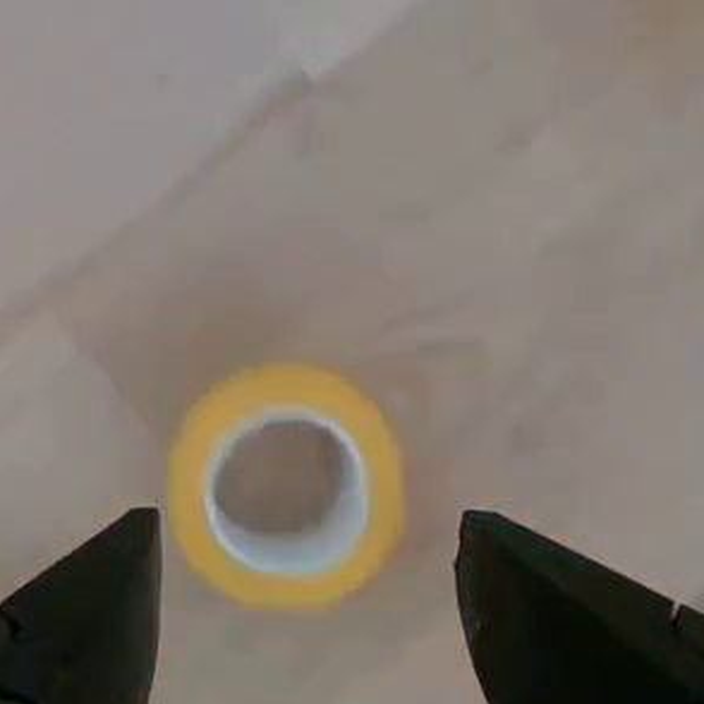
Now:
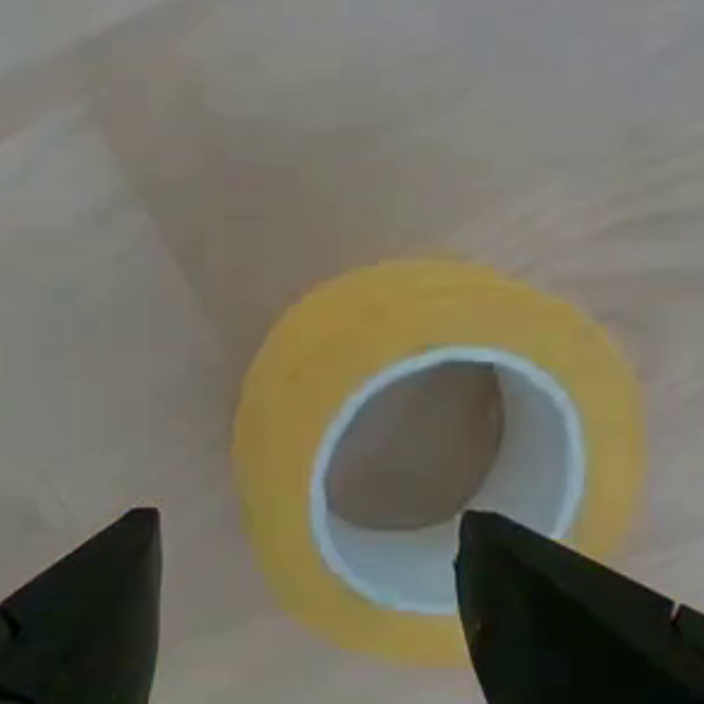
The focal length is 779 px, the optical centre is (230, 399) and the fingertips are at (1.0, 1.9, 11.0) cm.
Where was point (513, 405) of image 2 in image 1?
[333, 448]
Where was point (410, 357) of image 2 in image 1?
[251, 415]
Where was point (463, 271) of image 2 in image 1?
[289, 365]
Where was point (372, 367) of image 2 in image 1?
[228, 421]
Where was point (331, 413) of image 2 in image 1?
[208, 453]
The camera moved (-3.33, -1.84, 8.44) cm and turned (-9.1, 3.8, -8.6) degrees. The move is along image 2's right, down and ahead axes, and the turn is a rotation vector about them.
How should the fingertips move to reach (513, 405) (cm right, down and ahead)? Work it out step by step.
In image 1: (333, 448)
Lens distortion: small
Without the rotation = (333, 448) rotated by (9.1, -3.8, 8.6) degrees = (282, 335)
Parallax in x = 282 - 513 = -231 px
Pixels from centre = 282 - 230 = 52 px
Depth = (focal length * move right - pixels from centre * move ahead) / parallax = (779 * (-3.33) - 52 * 8.44) / (-231) = (-2594.07 - 438.88) / (-231) = -3032.95 / (-231) = 13.1 cm
Right of the camera = (x - centre x) * depth / focal length = (513 - 230) * 13.1 / 779 = 4.8 cm
Down from the camera = (y - centre y) * depth / focal length = (405 - 399) * 13.1 / 779 = 0.1 cm
Offset = (right, down, depth) - fingertips = (4.8, 0.1, 13.1) - (1.0, 1.9, 11.0) = (3.8, -1.8, 2.1) cm
Between the fingers? no
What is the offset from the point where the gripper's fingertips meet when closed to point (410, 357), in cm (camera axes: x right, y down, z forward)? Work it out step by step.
In image 1: (251, 415)
Lens distortion: small
Without the rotation = (251, 415) rotated by (9.1, -3.8, 8.6) degrees = (206, 290)
Parallax in x = 206 - 410 = -204 px
Pixels from centre = 206 - 230 = -24 px
Depth = (focal length * move right - pixels from centre * move ahead) / parallax = (779 * (-3.33) - (-24) * 8.44) / (-204) = (-2594.07 - (-202.56)) / (-204) = -2391.51 / (-204) = 11.7 cm
Right of the camera = (x - centre x) * depth / focal length = (410 - 230) * 11.7 / 779 = 2.7 cm
Down from the camera = (y - centre y) * depth / focal length = (357 - 399) * 11.7 / 779 = -0.6 cm
Offset = (right, down, depth) - fingertips = (2.7, -0.6, 11.7) - (1.0, 1.9, 11.0) = (1.7, -2.5, 0.7) cm
Between the fingers? no
